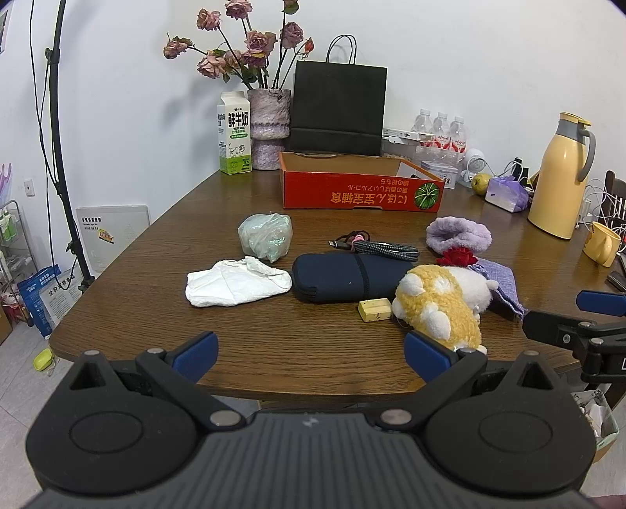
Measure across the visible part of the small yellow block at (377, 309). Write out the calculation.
Actual size ≈ 3.3 cm
Opposite edges: (358, 312), (391, 308)
Apparent size = √((391 − 358)² + (312 − 308)²) = 33 px
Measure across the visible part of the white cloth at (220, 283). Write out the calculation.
Actual size ≈ 11.4 cm
Opposite edges: (185, 291), (285, 271)
Apparent size = √((285 − 185)² + (291 − 271)²) = 102 px
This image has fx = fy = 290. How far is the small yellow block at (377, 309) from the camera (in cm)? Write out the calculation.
Depth = focal length × actual size / apparent size = 290 × 3.3 / 33 = 29.0 cm
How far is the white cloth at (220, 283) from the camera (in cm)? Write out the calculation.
Depth = focal length × actual size / apparent size = 290 × 11.4 / 102 = 32.4 cm
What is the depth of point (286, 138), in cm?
78.3
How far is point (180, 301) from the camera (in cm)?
29.1
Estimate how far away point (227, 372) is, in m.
0.22
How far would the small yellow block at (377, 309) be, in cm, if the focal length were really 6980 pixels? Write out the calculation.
Depth = focal length × actual size / apparent size = 6980 × 3.3 / 33 = 698.0 cm
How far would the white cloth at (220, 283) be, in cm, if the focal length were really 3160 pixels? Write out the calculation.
Depth = focal length × actual size / apparent size = 3160 × 11.4 / 102 = 353.2 cm
